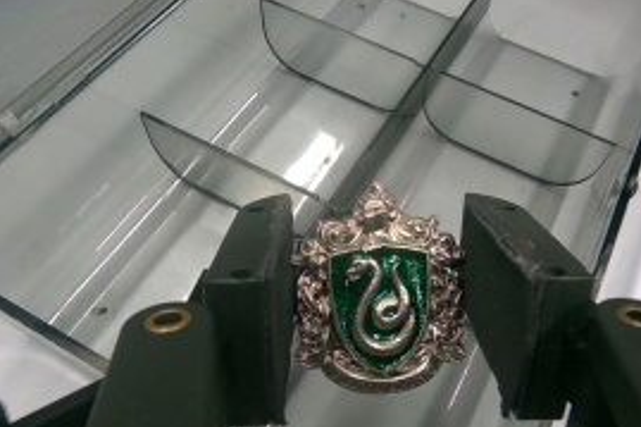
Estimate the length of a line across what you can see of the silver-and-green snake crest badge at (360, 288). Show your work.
True size ≈ 3.0 cm
Edge pixels: (300, 291), (459, 285)
Apparent size = √((459 − 300)² + (291 − 285)²) = 159 px
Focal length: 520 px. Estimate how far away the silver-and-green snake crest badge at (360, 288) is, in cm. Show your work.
Depth = focal length × true size ÷ apparent size = 520 × 3.0 ÷ 159 = 9.8 cm
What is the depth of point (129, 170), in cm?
16.0
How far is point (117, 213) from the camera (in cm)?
15.2
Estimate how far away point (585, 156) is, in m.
0.15
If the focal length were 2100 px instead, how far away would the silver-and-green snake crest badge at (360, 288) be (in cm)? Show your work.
Depth = focal length × true size ÷ apparent size = 2100 × 3.0 ÷ 159 = 39.6 cm
